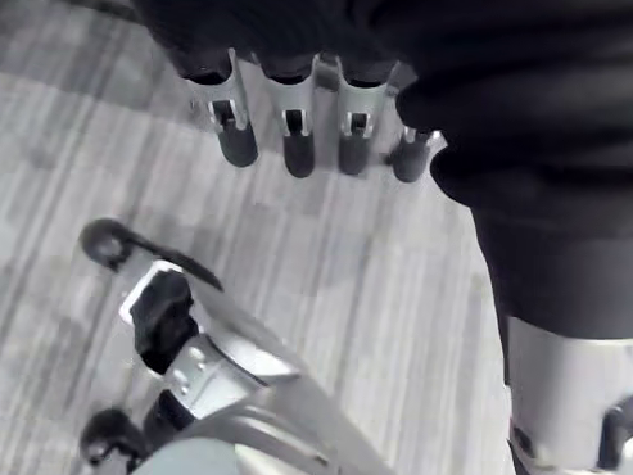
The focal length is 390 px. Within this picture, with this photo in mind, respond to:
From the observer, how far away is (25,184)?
548mm

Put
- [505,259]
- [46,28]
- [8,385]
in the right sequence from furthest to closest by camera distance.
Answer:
[46,28], [8,385], [505,259]

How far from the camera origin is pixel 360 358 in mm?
553

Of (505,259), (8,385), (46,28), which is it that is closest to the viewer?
(505,259)

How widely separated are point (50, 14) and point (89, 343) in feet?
1.639

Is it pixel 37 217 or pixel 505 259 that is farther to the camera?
pixel 37 217

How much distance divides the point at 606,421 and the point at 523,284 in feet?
0.120

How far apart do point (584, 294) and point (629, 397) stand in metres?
0.029

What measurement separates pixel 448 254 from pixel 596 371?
0.560 metres

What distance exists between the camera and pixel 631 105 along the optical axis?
1.77 inches

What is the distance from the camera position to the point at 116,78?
1.956ft

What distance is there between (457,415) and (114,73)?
28.69 inches

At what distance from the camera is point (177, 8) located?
0.338 feet

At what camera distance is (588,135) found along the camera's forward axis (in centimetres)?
4.8

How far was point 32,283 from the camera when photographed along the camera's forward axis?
1.723 ft

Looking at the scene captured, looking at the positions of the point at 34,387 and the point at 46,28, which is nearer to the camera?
the point at 34,387

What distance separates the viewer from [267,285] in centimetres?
55.8

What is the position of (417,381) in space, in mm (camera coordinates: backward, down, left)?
(-557, 214, -151)

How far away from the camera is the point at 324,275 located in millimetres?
571

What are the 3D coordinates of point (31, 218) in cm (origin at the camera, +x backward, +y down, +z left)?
(-54.0, -2.5, 39.2)

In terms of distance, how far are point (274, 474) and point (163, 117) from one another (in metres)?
0.585

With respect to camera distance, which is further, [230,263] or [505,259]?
[230,263]

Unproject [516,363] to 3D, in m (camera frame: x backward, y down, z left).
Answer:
(-0.075, 0.025, -0.040)
